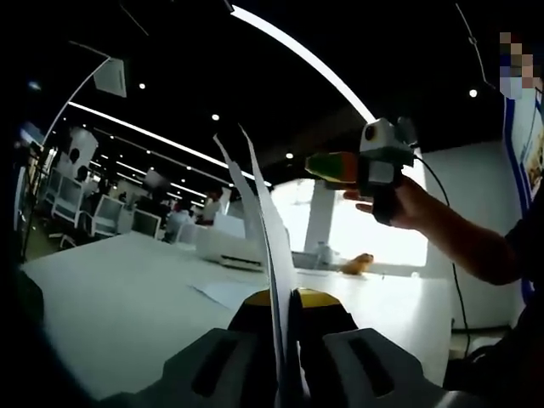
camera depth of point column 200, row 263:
0.64 m
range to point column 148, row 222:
1.80 m
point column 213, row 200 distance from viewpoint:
2.82 m
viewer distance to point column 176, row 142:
3.47 m
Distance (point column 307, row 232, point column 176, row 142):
3.68 m
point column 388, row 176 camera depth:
0.16 m
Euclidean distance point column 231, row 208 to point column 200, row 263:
5.37 m
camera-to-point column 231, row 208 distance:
5.79 m
